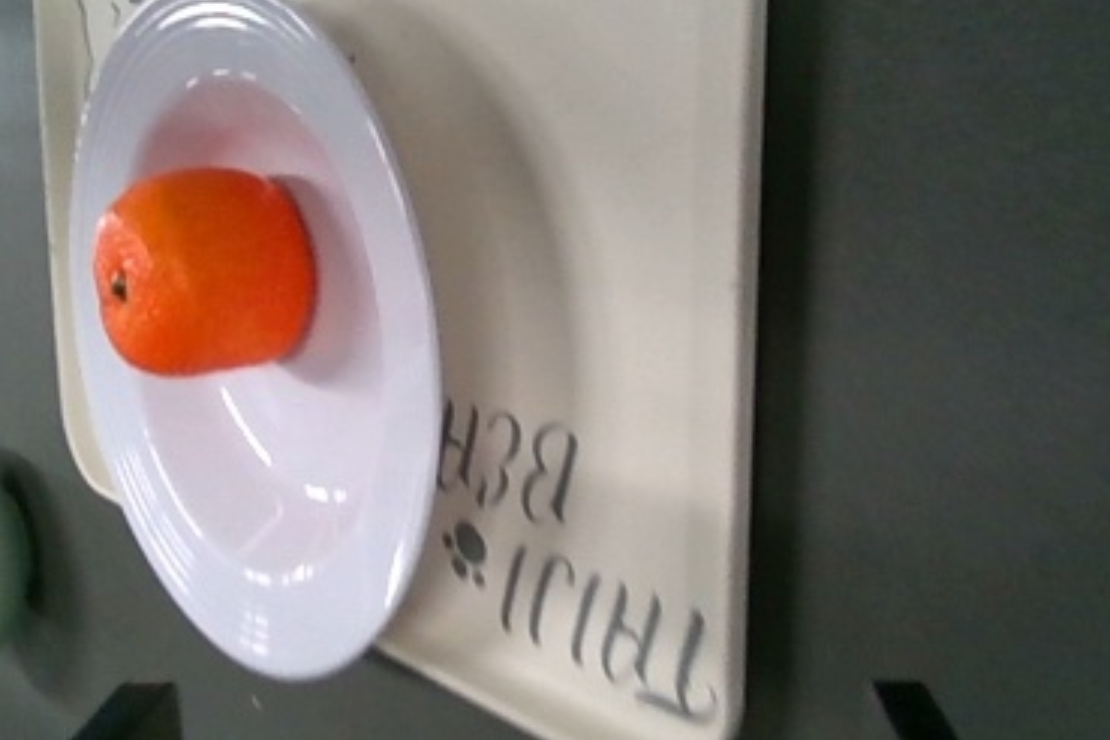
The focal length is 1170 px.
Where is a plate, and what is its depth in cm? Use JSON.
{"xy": [278, 485], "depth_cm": 41.7}
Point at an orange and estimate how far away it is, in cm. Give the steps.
Location: (203, 254)
Opposite edges: (96, 287), (309, 251)
Span in pixels = √((309 − 96)² + (287 − 251)²) = 216 px
True span ≈ 6.6 cm
Depth = focal length × true span / span in pixels = 1170 × 6.6 / 216 = 35.8 cm
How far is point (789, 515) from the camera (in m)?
0.27
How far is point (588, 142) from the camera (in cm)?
29.5
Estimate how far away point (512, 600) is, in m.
0.34
